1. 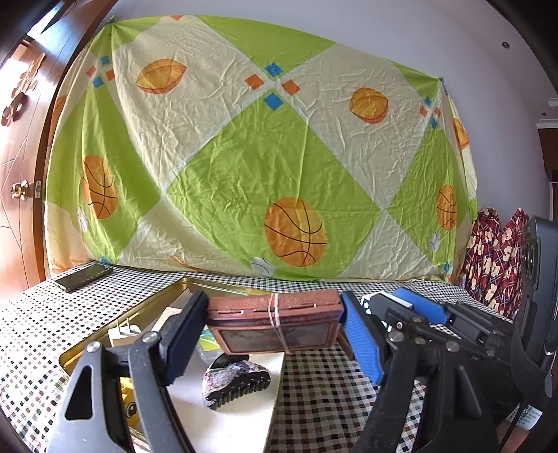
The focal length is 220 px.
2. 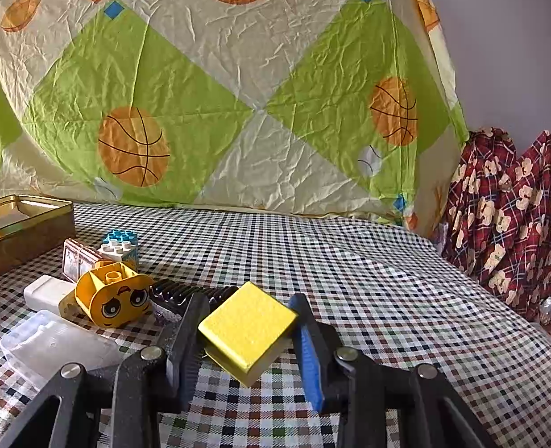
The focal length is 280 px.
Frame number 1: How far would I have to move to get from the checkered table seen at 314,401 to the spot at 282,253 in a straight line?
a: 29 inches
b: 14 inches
b: 14 inches
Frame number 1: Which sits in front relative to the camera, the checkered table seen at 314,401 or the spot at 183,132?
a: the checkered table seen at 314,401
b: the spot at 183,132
a: the checkered table seen at 314,401
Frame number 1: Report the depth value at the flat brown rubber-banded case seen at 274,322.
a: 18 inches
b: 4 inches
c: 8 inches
b: 4 inches
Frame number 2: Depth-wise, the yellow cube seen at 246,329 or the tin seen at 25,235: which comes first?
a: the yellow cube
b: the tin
a: the yellow cube
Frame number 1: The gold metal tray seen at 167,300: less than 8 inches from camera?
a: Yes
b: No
b: No
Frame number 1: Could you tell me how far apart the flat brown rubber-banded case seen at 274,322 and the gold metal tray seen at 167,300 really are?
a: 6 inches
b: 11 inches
b: 11 inches
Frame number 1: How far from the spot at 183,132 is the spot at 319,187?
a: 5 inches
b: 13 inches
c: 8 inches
b: 13 inches
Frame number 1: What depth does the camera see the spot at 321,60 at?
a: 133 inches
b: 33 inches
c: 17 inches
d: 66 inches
c: 17 inches
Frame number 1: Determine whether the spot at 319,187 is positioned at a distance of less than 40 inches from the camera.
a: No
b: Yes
b: Yes
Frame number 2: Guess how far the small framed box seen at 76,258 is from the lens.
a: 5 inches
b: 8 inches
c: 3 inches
b: 8 inches
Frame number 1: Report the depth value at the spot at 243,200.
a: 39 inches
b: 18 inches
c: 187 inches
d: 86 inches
b: 18 inches
